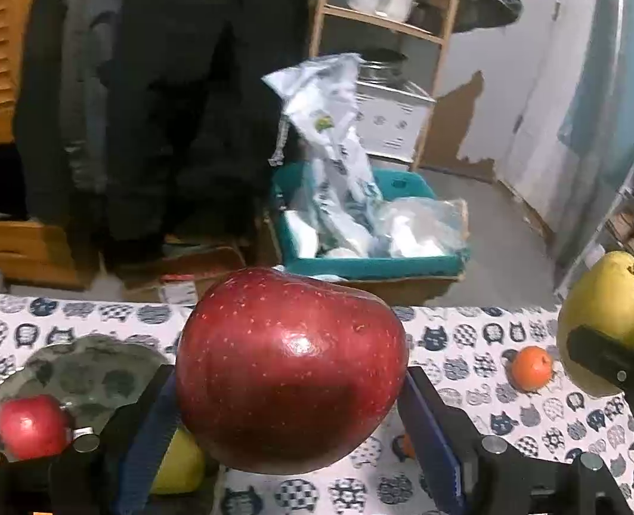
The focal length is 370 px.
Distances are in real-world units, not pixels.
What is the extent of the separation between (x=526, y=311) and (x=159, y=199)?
627mm

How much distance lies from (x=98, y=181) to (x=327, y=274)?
16.06 inches

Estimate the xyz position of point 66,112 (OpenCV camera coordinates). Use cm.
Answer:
(-38.1, -23.2, 43.7)

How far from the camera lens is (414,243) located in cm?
65.2

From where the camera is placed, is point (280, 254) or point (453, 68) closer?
point (280, 254)

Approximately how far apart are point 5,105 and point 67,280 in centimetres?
46.4

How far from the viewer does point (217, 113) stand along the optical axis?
0.573 meters

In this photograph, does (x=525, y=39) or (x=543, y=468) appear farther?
(x=525, y=39)

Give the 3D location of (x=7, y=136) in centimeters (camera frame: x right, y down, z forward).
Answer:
(-59.8, -24.9, 49.8)

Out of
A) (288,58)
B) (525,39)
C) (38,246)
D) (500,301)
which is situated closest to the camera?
(288,58)

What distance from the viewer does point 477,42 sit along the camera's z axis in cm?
138.1

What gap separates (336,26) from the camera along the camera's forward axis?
0.866 m

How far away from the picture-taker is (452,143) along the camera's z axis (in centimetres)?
175.4

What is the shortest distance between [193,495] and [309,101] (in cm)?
51.8

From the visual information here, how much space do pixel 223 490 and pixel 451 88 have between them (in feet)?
5.852

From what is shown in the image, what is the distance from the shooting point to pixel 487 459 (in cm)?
6.7

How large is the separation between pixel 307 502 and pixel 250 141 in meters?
0.530

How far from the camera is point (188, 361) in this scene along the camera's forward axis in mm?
86

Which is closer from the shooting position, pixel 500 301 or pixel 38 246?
pixel 38 246

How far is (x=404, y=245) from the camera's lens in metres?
0.642

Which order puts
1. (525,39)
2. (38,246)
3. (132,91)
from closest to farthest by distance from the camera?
1. (132,91)
2. (38,246)
3. (525,39)

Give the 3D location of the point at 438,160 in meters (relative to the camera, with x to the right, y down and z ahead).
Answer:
(0.645, -0.509, 1.814)

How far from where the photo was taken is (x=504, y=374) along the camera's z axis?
0.450 meters
